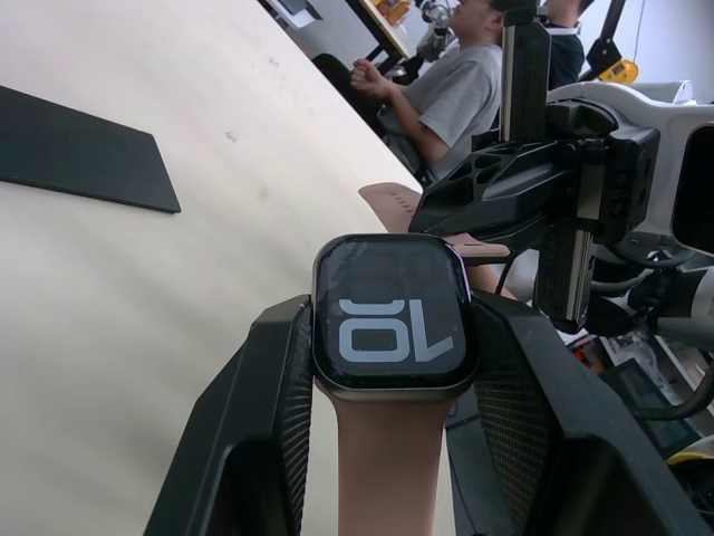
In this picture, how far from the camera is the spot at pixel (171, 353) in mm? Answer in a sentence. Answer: Seen from the camera, the spot at pixel (171, 353) lies at a depth of 187 millimetres.
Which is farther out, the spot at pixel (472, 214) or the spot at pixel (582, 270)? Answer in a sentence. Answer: Of the spot at pixel (472, 214) and the spot at pixel (582, 270), the more remote from the camera is the spot at pixel (582, 270).
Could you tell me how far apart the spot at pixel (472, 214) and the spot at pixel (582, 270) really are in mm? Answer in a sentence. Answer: Measured in 3D, the distance from the spot at pixel (472, 214) to the spot at pixel (582, 270) is 78 millimetres.
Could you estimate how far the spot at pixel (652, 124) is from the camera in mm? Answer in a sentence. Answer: The image puts the spot at pixel (652, 124) at a depth of 147 millimetres.
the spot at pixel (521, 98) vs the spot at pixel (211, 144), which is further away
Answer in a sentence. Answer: Of the spot at pixel (521, 98) and the spot at pixel (211, 144), the more remote from the camera is the spot at pixel (211, 144).
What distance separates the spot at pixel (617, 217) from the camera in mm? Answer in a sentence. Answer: The spot at pixel (617, 217) has a depth from the camera of 145 millimetres.
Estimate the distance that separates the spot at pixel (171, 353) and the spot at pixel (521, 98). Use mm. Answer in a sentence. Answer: The distance separating the spot at pixel (171, 353) and the spot at pixel (521, 98) is roughly 170 millimetres.
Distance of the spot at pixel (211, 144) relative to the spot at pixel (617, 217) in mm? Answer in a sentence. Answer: The estimated distance from the spot at pixel (211, 144) to the spot at pixel (617, 217) is 273 millimetres.
